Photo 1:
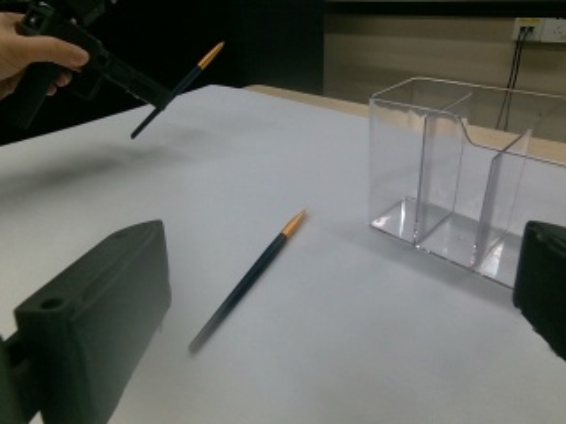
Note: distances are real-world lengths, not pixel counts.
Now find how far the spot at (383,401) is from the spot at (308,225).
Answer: approx. 153 mm
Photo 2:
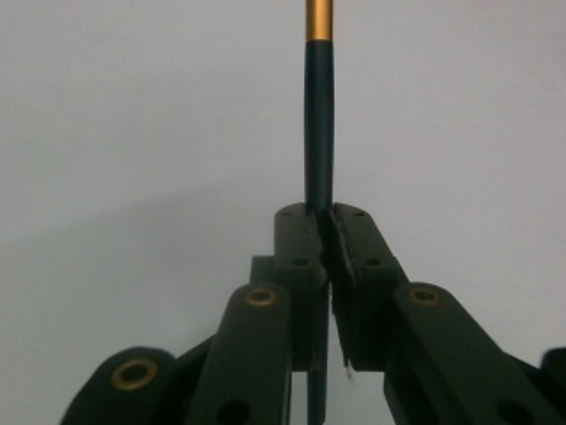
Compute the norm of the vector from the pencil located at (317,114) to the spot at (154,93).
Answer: approx. 130 mm
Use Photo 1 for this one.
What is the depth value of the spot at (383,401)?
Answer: approx. 174 mm
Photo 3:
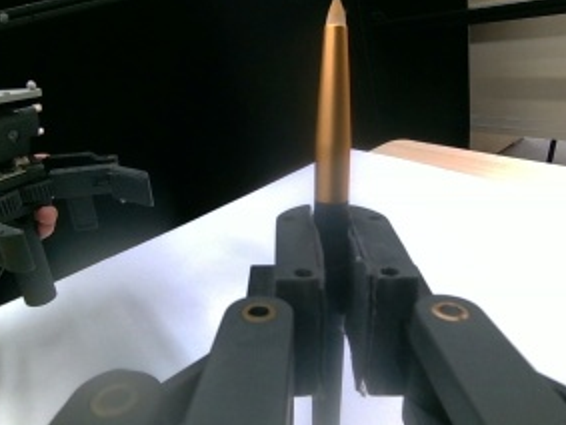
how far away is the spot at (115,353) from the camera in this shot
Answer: approx. 351 mm
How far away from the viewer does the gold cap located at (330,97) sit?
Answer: approx. 95 mm
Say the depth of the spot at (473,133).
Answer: approx. 1839 mm
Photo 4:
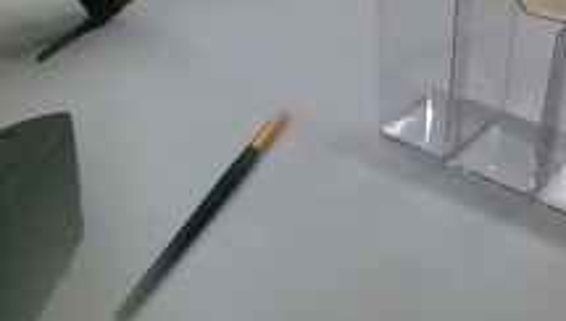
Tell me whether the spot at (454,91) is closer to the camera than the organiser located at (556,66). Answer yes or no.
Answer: no
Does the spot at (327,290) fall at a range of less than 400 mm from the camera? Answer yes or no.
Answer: yes
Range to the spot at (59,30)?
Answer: approx. 446 mm
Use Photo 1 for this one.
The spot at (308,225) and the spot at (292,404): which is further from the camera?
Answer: the spot at (308,225)
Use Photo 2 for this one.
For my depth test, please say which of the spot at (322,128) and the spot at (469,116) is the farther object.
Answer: the spot at (469,116)
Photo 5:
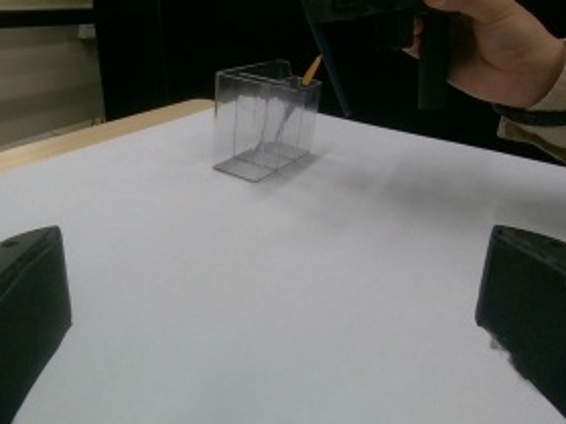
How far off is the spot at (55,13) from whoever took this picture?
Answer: approx. 1248 mm
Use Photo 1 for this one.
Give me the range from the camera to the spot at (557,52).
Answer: approx. 1170 mm
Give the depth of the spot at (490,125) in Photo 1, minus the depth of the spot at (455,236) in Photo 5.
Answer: -154 mm
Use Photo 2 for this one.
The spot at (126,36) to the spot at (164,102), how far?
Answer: approx. 48 mm
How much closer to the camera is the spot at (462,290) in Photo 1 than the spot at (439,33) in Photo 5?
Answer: 149 mm
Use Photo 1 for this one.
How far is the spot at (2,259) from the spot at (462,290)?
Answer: approx. 335 mm
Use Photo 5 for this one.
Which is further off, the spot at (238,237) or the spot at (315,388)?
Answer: the spot at (238,237)
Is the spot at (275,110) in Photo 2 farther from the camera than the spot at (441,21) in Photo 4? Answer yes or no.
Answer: no
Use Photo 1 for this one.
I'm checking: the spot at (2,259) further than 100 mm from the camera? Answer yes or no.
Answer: yes
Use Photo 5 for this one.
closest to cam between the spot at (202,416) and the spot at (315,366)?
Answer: the spot at (202,416)
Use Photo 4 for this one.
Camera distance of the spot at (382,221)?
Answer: approx. 248 mm
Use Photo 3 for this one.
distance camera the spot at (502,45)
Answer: approx. 1488 mm
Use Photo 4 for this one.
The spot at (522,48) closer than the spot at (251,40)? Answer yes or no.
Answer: yes
